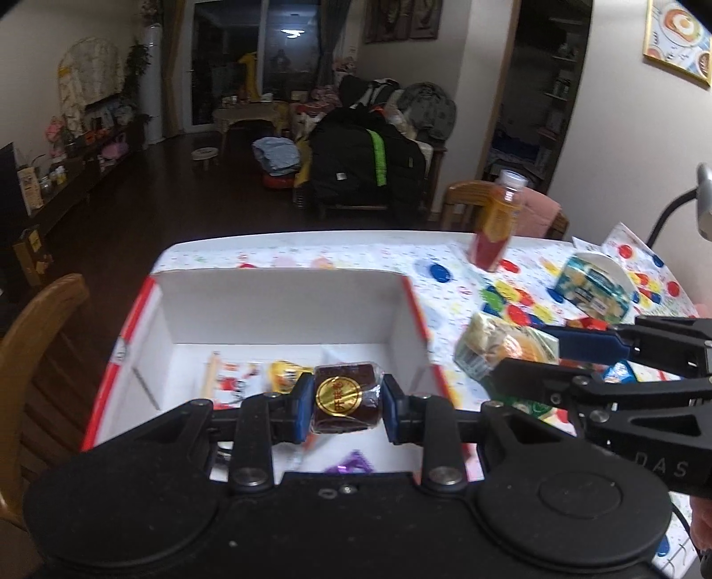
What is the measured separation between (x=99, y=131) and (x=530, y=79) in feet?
14.96

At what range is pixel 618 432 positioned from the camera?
0.07 m

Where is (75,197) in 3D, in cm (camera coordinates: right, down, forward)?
(-223.1, -85.8, 191.6)

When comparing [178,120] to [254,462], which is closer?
[254,462]

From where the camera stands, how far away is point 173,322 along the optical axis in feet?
1.15

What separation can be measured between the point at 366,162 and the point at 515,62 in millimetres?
2853

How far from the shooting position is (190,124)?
3825 millimetres

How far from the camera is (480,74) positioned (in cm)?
165.2

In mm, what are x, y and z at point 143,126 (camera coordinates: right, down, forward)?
(-2583, -2218, 3149)

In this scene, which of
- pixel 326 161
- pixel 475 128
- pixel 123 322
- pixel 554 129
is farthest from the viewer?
pixel 554 129

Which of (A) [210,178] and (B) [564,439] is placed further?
(A) [210,178]

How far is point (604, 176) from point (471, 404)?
111.7 cm

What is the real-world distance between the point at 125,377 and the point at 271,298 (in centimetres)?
17.5

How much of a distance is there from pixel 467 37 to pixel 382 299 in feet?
6.92

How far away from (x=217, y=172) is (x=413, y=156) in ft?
5.96

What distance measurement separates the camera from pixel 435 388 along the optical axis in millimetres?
258

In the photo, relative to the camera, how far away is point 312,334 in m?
0.39

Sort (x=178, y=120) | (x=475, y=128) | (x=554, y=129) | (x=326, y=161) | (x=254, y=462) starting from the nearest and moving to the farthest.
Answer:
(x=254, y=462)
(x=326, y=161)
(x=475, y=128)
(x=554, y=129)
(x=178, y=120)

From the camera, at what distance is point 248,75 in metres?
3.55

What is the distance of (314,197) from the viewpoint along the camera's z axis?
197.7 centimetres

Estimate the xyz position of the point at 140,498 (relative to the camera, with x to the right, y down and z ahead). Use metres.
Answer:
(-0.039, 0.037, 0.045)

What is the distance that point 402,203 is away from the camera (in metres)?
1.96

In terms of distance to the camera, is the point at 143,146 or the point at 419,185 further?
the point at 143,146
